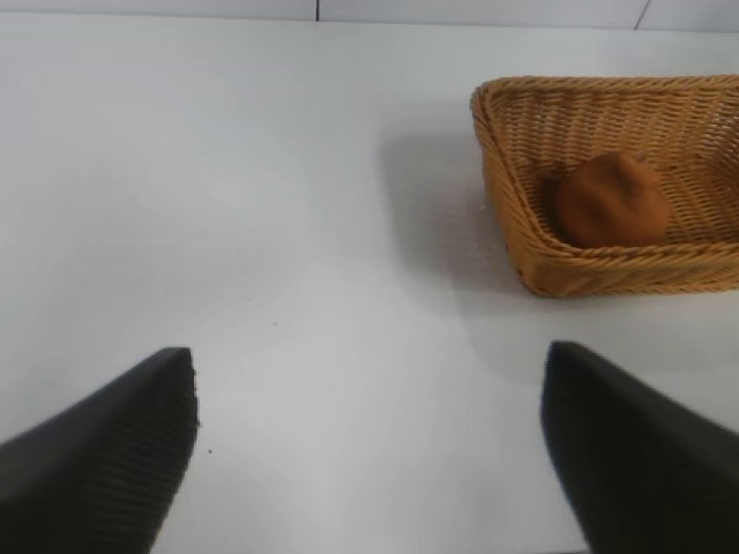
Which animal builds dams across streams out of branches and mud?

The beaver

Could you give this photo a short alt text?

A brown wicker basket holding a rounded reddish-brown object, seen from above with dark gripper fingers in the foreground.

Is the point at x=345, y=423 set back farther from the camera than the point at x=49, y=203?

No

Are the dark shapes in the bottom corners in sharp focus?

No, they look blurry and soft around the edges.

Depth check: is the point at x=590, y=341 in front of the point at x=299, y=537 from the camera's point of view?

No

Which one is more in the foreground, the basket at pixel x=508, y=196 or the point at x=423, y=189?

The basket at pixel x=508, y=196

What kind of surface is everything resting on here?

It is a smooth, plain white or pale grey surface, like a tabletop.

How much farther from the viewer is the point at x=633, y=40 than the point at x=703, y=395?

~28.8 cm

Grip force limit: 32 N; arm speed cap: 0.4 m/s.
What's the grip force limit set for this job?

32 N

